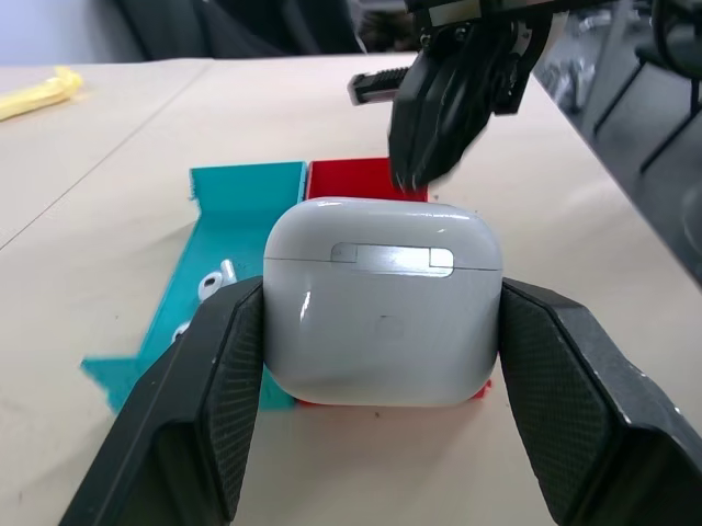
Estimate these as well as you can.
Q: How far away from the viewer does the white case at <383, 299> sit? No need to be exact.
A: approximately 9 centimeters
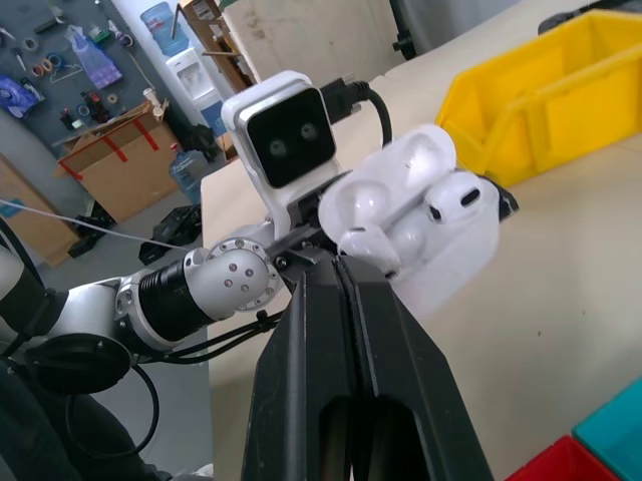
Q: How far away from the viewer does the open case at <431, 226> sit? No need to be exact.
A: approximately 13 centimeters
